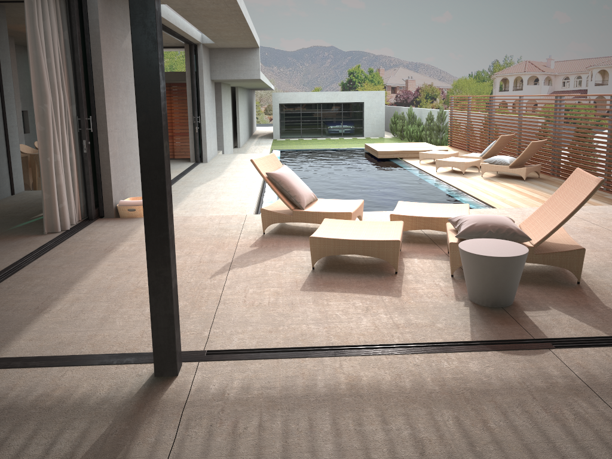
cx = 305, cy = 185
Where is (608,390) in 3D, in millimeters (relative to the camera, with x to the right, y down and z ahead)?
(1495, 1014, 2608)

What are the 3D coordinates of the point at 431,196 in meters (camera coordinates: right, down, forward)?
(2.24, 0.20, 9.45)

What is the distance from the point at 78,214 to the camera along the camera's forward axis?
648cm

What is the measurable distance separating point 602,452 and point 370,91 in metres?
30.5

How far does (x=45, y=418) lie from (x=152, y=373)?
0.55 meters

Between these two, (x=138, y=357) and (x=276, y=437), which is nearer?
(x=276, y=437)

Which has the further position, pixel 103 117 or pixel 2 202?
pixel 2 202

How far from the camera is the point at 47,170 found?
5.82m

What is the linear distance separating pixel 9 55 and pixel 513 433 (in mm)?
8871

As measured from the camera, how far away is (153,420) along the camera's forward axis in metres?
2.43

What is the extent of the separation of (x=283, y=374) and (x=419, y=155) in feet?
38.5

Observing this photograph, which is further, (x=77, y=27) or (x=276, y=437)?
(x=77, y=27)

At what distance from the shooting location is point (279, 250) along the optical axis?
203 inches

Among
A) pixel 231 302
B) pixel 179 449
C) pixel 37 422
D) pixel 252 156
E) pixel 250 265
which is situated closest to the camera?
pixel 179 449

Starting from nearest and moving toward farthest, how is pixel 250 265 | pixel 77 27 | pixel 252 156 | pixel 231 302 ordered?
pixel 231 302 → pixel 250 265 → pixel 77 27 → pixel 252 156

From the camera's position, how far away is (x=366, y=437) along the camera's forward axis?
7.49 ft

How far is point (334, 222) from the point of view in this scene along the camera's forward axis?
5.09m

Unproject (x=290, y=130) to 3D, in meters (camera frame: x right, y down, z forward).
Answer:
(-0.93, -3.32, 32.10)

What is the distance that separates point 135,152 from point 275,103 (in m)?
24.3

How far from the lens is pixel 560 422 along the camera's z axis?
236 cm

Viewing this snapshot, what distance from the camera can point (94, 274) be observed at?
4.56 meters

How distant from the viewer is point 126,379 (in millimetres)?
2791

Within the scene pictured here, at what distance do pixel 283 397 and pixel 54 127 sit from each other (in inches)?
179
